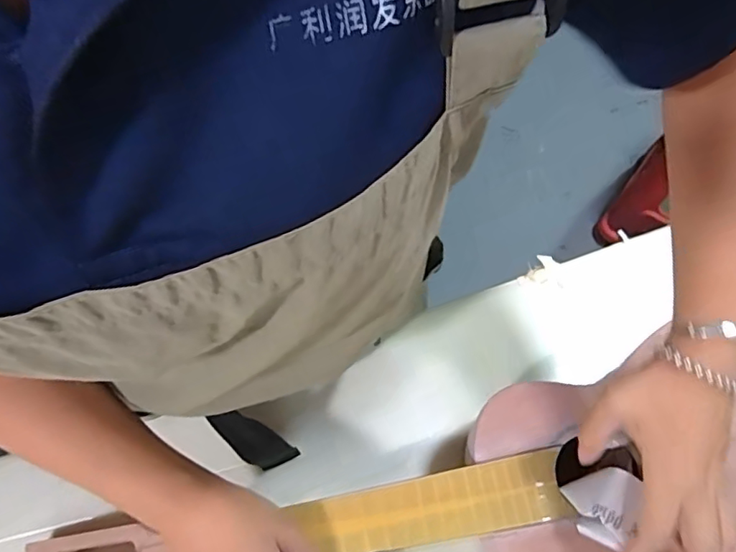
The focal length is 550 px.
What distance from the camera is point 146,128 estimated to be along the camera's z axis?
14.4cm

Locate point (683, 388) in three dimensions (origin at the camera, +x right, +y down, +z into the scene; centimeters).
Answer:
(17.8, 6.4, 29.1)

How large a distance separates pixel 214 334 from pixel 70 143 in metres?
0.081

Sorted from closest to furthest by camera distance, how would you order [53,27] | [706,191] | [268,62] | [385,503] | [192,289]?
[53,27]
[268,62]
[192,289]
[706,191]
[385,503]

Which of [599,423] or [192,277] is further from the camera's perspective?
[599,423]

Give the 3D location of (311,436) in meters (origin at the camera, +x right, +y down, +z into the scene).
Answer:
(-0.046, 0.133, 0.443)

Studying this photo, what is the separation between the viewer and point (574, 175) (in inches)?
59.62

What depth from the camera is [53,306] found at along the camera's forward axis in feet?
0.544

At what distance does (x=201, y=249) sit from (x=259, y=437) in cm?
25.0

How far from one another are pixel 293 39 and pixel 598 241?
136.6 cm

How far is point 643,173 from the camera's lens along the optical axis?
4.415ft

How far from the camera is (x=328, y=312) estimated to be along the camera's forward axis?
0.706ft

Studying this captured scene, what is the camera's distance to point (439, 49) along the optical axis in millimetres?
161

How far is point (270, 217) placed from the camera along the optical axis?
0.163 m

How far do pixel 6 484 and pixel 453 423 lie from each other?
1.216 ft

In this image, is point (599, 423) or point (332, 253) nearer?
point (332, 253)

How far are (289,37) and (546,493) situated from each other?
1.058 ft

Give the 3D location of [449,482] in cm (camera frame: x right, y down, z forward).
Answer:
(5.7, 14.2, 35.9)

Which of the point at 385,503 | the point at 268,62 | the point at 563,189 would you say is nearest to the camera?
the point at 268,62

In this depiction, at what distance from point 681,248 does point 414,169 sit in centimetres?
22.0

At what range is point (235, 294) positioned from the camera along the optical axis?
0.589 feet

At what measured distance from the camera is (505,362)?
0.467 m

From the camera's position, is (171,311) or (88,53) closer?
(88,53)
